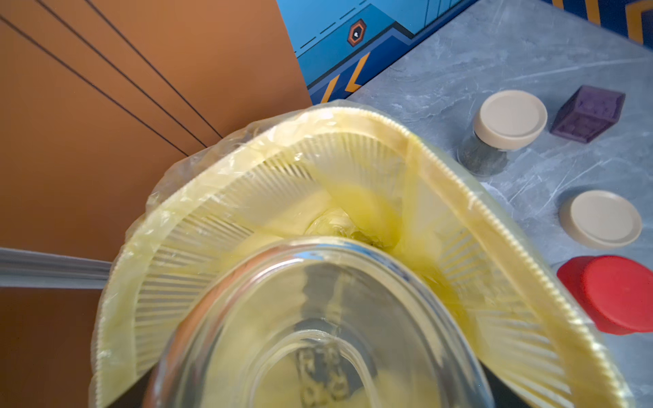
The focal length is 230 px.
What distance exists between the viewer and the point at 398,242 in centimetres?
24.5

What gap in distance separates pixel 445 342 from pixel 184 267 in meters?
0.20

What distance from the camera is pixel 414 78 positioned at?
1.700 feet

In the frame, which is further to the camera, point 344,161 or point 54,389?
point 54,389

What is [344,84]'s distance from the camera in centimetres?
53.6

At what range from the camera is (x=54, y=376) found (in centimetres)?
38.7

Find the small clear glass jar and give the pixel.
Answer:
(318, 329)

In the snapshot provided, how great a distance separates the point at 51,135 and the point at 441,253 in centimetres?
50.4

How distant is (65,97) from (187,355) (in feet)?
1.34

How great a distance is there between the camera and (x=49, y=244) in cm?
43.8

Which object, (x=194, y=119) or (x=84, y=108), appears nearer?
(x=84, y=108)

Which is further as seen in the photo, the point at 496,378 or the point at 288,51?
the point at 288,51

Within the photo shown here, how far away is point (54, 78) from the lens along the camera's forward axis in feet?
0.92

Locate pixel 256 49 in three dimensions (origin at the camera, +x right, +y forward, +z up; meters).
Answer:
(-0.104, 0.379, 0.234)

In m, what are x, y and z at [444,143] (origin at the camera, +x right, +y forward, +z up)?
(0.247, 0.449, 0.105)

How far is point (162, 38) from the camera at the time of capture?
0.31 metres

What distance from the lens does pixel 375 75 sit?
1.869 ft

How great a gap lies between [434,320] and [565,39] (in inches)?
27.11
